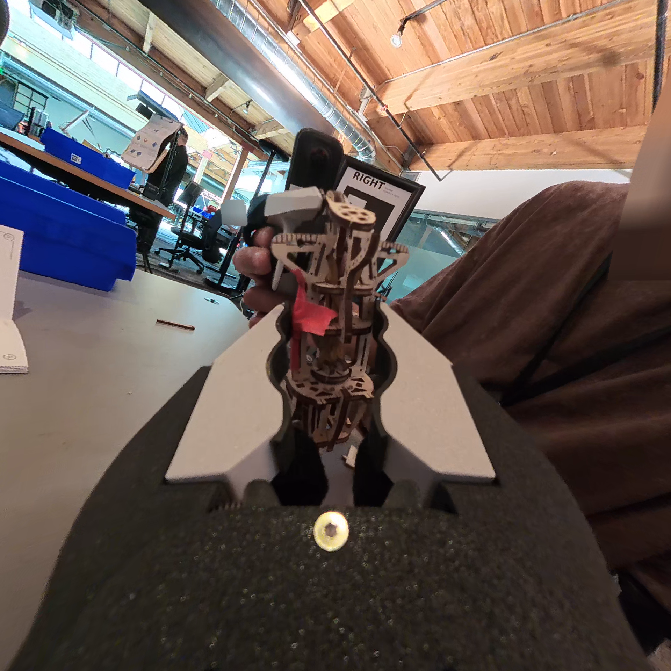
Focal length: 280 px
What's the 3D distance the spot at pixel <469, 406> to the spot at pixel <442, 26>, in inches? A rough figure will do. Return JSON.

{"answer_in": 163}

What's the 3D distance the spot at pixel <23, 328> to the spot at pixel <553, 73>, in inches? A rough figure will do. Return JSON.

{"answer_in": 141}

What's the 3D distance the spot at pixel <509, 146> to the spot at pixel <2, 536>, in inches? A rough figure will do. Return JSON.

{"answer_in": 193}

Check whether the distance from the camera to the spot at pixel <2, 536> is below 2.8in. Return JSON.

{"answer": false}

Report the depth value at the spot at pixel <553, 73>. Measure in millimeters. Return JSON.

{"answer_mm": 2281}

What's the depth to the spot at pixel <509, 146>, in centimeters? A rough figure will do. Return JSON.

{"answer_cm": 361}

